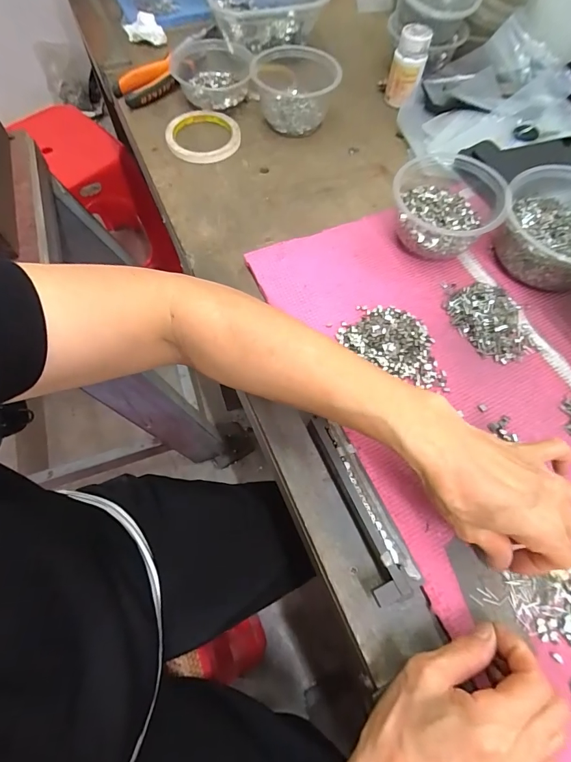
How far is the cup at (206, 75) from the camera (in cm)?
55.5
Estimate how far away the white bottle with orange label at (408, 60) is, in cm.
53.6
